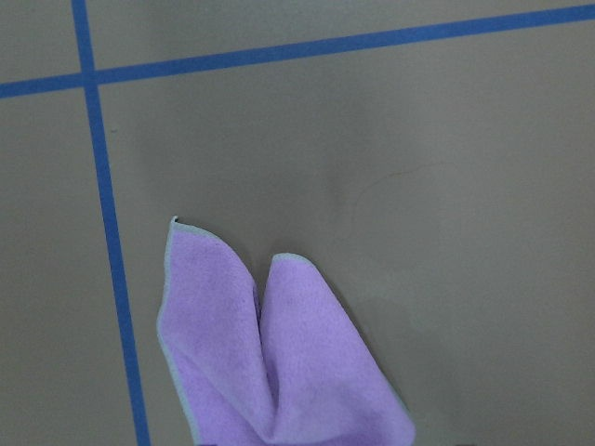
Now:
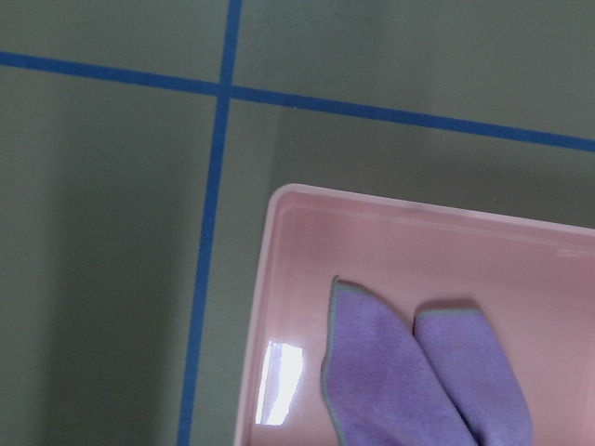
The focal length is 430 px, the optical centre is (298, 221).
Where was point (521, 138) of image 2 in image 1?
out of view
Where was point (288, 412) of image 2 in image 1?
out of view
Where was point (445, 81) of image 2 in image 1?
out of view
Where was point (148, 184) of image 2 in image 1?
out of view
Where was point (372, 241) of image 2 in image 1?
out of view
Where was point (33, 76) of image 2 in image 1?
[457, 42]
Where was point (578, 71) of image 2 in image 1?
out of view
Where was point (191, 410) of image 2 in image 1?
out of view
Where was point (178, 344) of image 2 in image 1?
out of view
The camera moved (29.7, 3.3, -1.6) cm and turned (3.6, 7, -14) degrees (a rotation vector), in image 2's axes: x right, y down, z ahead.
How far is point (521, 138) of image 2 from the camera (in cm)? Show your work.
Match in image 1: out of view, so can't triangulate
Depth ≈ 35.4 cm
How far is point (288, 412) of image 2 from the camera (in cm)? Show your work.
Match in image 1: out of view, so can't triangulate
Depth ≈ 34.4 cm
